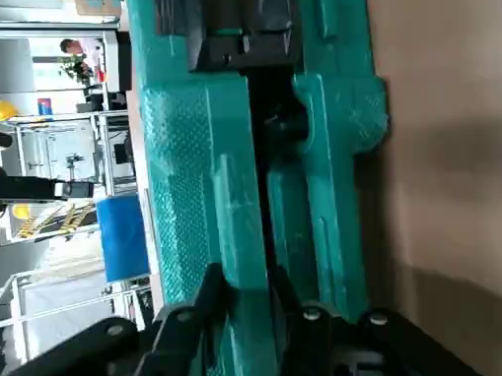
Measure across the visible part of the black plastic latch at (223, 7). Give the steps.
Physical size: about 4.1 cm
Opposite edges: (184, 10), (296, 2)
Apparent size = sqrt((296 - 184)^2 + (10 - 2)^2) = 112 px
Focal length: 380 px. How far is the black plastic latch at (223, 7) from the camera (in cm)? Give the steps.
Depth = focal length * physical size / apparent size = 380 * 4.1 / 112 = 13.9 cm
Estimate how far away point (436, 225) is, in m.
0.151
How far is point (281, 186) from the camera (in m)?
0.155
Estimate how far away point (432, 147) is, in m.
0.149
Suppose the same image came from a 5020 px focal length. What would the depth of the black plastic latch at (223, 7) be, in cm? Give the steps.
Depth = focal length * physical size / apparent size = 5020 * 4.1 / 112 = 183.8 cm
